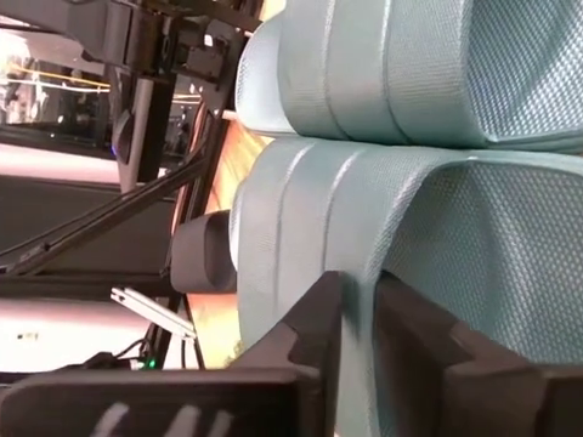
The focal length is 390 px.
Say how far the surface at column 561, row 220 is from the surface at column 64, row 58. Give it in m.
3.950 meters.

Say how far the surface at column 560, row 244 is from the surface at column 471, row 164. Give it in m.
0.028 meters.

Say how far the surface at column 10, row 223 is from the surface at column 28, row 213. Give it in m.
0.138 meters.

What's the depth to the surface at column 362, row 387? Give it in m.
0.096 meters.

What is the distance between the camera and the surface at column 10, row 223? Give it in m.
2.983 meters.

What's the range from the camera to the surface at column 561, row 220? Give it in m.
0.085 meters.

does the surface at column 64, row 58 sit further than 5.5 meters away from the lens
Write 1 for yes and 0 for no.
0

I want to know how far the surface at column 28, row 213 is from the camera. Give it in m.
3.068 meters.

